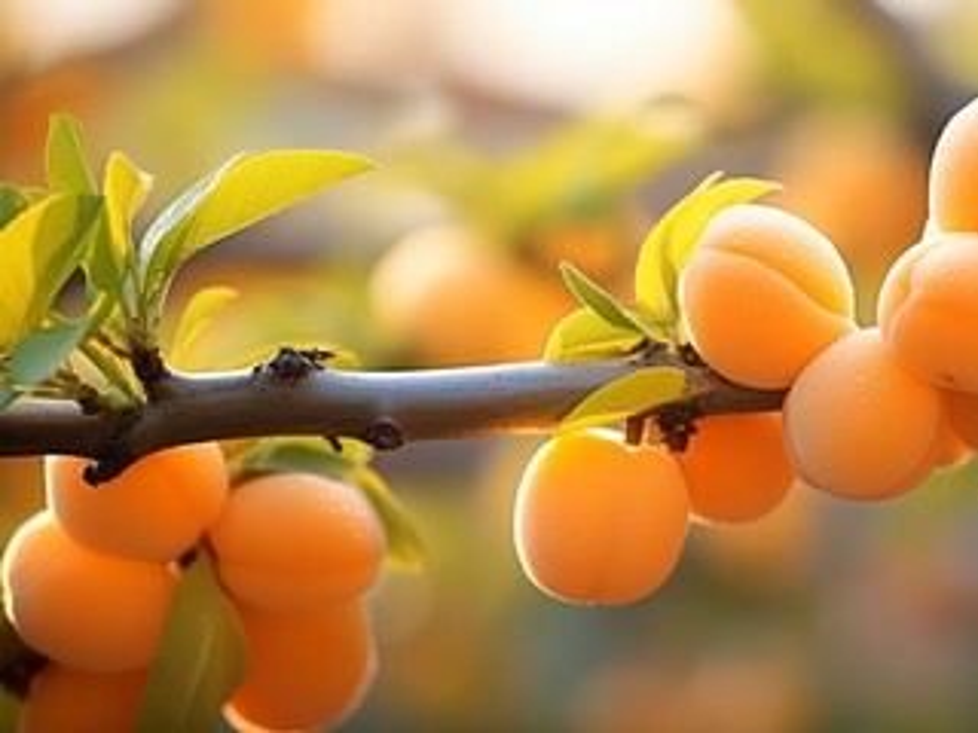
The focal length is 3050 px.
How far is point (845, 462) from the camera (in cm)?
42.0
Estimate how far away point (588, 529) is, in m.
0.43
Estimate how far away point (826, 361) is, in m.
0.42
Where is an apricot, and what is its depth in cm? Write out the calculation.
Position in the image: (463, 300)
Endpoints: (371, 279), (560, 319)
Size in the image = √((560 - 371)² + (319 - 279)²) = 193 px
Physical size ≈ 4.6 cm
Depth = focal length · physical size / size in the image = 3050 · 4.6 / 193 = 72.7 cm
